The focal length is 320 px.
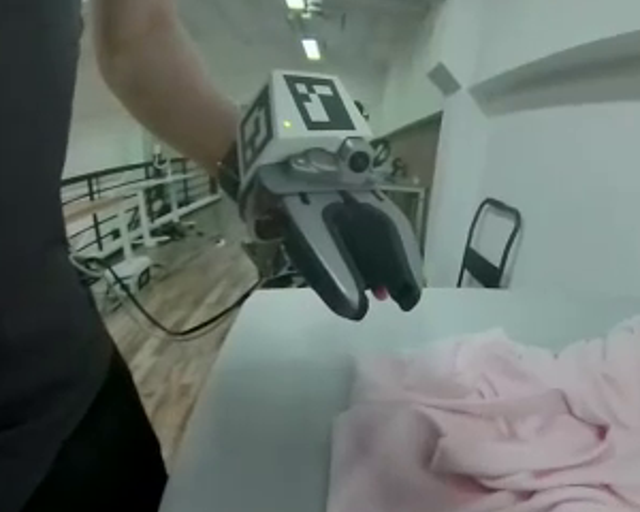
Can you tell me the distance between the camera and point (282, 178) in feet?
0.832

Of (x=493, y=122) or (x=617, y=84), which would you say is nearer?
(x=617, y=84)

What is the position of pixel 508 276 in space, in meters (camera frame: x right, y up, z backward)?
(0.929, -0.057, -1.465)

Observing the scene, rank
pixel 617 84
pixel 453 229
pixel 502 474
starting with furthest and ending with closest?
1. pixel 453 229
2. pixel 617 84
3. pixel 502 474

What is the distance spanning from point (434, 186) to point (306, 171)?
88.68 inches

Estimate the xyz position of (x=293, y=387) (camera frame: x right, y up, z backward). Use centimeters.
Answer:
(-3.5, -13.8, -34.7)

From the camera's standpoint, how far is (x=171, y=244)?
433.2 centimetres

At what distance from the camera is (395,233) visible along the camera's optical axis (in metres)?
0.264

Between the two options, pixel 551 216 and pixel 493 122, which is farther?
pixel 493 122

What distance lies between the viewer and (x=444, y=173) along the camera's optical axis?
215.3cm

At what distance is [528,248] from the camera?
131.3cm

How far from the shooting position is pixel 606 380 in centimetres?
23.9

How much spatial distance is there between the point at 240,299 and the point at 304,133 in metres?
2.407

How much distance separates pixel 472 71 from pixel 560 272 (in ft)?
4.815

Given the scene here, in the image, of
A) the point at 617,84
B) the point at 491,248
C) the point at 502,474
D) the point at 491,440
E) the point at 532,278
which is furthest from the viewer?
the point at 491,248

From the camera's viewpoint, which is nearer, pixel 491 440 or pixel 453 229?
pixel 491 440

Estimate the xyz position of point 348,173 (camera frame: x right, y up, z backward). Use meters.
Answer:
(0.021, 0.066, -0.275)

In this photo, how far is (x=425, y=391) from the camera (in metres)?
0.296

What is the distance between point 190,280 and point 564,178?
2910mm

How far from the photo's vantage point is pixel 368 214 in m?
0.274

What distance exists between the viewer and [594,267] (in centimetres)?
85.0

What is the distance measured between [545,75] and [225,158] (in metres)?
1.543

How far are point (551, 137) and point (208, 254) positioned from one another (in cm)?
334.9
